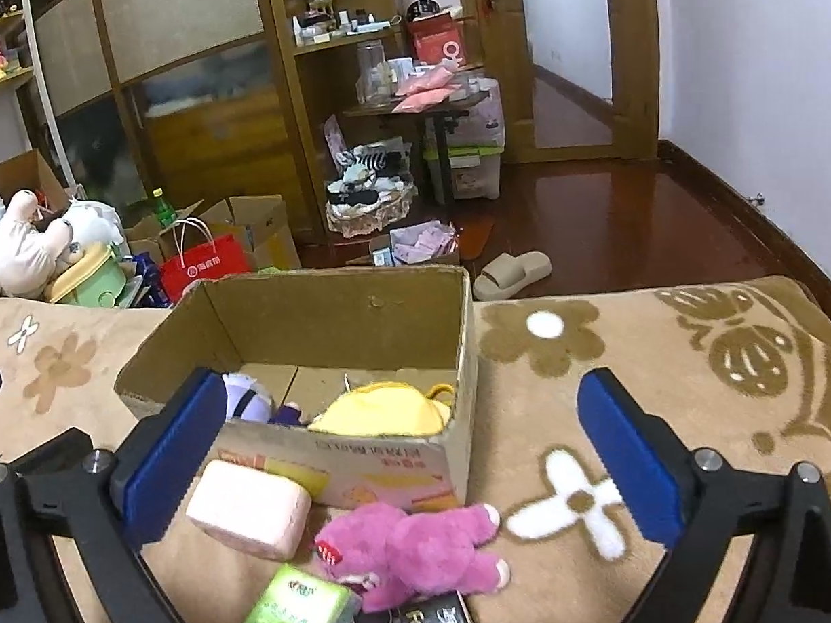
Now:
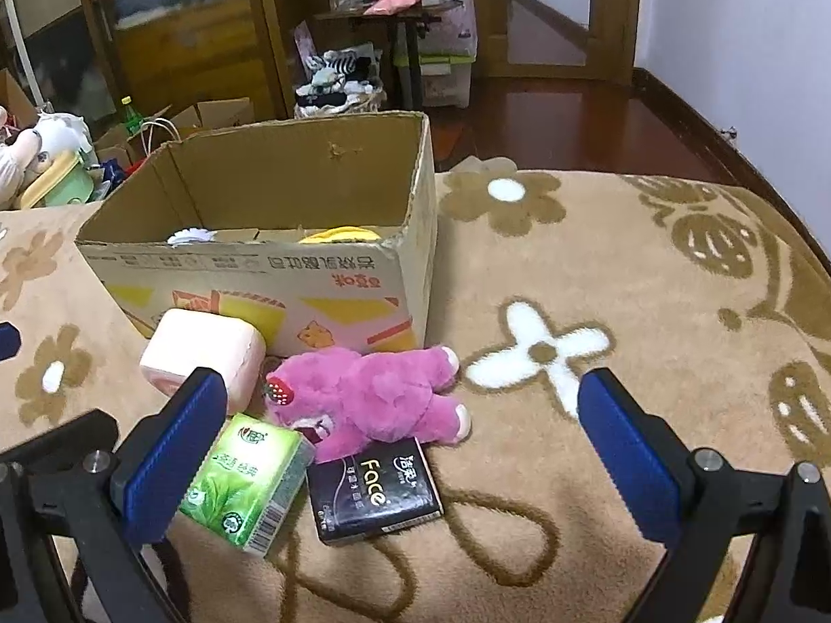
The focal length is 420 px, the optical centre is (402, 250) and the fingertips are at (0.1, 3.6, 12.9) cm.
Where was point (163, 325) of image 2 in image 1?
[207, 475]
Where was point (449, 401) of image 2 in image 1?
[490, 557]
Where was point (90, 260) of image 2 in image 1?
[130, 406]
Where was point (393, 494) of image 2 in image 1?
out of view
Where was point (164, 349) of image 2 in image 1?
[211, 503]
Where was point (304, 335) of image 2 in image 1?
[350, 494]
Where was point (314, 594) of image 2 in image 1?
out of view
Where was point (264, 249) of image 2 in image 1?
[313, 436]
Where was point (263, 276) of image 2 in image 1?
[310, 453]
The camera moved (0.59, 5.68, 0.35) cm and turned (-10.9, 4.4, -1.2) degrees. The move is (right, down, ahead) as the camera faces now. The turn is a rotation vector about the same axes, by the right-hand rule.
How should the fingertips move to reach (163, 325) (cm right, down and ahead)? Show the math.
Same point in image 1: (207, 475)
Lens distortion: too large to triangulate
Estimated depth ≈ 25.0 cm
Right of the camera ≈ -16.3 cm
Down from the camera ≈ 5.1 cm
From the fingertips = (right, down, depth) − fingertips = (-16.3, 5.1, 25.0) − (0.1, 3.6, 12.9) = (-16.4, 1.5, 12.1) cm
Is that point where the fingertips would close? no
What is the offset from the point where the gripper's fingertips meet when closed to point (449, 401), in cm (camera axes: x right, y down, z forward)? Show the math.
Same point in image 1: (490, 557)
Lens distortion: too large to triangulate
Estimated depth ≈ 22.2 cm
Right of the camera ≈ 2.6 cm
Down from the camera ≈ 8.4 cm
From the fingertips = (right, down, depth) − fingertips = (2.6, 8.4, 22.2) − (0.1, 3.6, 12.9) = (2.5, 4.8, 9.3) cm
Is that point where the fingertips would close? no
